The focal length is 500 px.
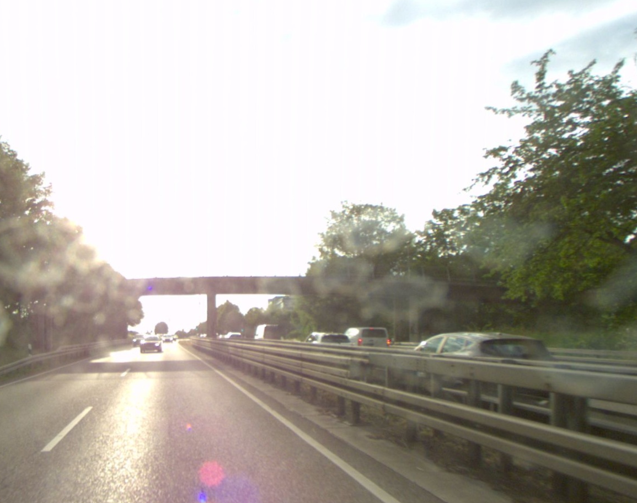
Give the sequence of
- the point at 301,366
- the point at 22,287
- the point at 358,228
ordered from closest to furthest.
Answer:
the point at 301,366 → the point at 22,287 → the point at 358,228

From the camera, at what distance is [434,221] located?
5146cm

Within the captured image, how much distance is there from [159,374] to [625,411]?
16.6 meters

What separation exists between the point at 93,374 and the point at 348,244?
38.0 metres

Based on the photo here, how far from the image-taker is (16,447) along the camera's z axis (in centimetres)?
623

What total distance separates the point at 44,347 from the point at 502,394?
128ft

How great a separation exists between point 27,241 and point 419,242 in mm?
37334

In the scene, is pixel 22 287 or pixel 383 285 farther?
pixel 383 285

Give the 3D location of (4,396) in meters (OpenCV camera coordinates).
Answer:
(-8.41, 3.79, 11.55)

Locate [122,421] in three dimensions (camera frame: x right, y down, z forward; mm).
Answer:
(-3570, 3092, 8446)

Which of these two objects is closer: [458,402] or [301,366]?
[458,402]

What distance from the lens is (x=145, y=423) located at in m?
8.36

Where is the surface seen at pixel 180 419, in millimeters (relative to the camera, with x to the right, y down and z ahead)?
(-2510, 3069, 8711)

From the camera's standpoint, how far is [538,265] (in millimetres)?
25986

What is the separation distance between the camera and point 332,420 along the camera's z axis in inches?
357

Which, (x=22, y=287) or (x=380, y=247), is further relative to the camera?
(x=380, y=247)

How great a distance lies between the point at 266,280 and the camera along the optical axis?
38753 millimetres

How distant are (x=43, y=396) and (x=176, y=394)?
358 cm

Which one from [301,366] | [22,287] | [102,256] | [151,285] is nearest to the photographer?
[301,366]

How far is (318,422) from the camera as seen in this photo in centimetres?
887

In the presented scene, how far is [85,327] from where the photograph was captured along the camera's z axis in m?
58.3

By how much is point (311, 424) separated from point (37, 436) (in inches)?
183

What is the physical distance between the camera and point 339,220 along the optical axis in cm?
5367
